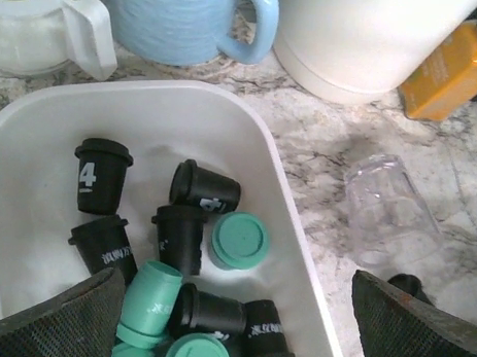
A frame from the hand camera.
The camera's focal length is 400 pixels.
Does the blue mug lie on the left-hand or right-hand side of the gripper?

Horizontally, the blue mug is offset from the gripper to the left.

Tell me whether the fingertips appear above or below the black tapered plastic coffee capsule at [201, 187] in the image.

The fingertips appear below the black tapered plastic coffee capsule at [201, 187] in the image.

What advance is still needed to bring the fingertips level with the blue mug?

Looking down the gripper's axis, the fingertips are behind the blue mug by 203 millimeters.

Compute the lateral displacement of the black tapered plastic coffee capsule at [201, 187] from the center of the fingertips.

Laterally, the black tapered plastic coffee capsule at [201, 187] lies away from the gripper tips by 19 millimeters left.

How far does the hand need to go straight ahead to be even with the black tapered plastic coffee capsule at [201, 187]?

To be level with the black tapered plastic coffee capsule at [201, 187], the gripper must still advance 105 millimeters.

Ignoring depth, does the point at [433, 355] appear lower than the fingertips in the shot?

Yes.

